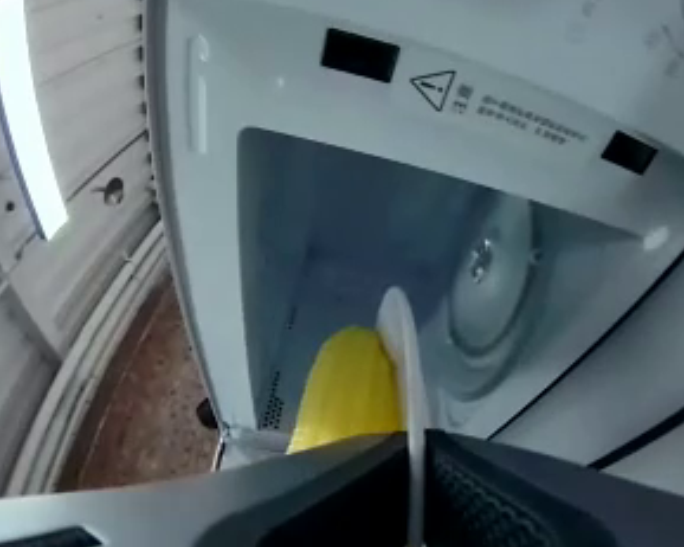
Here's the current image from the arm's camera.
**Question:** Is the point at (654, 349) nearer the camera than the point at (192, 389), or is it the reverse?
**Answer:** The point at (654, 349).

**Question:** What's the straight distance from the point at (192, 389) over to the point at (642, 399)? In millimetres, please.
**Answer:** ~2829 mm.

**Question:** Which of the point at (353, 93) and the point at (145, 273) is at the front, depth-wise?
**Answer:** The point at (353, 93).

**Question:** Looking at this photo, what's the depth of the point at (640, 474)? In millimetres, please.
**Answer:** ~147 mm.

**Question:** depth from camera for the point at (431, 363)
In millimetres, please.
**Answer:** ~381 mm.

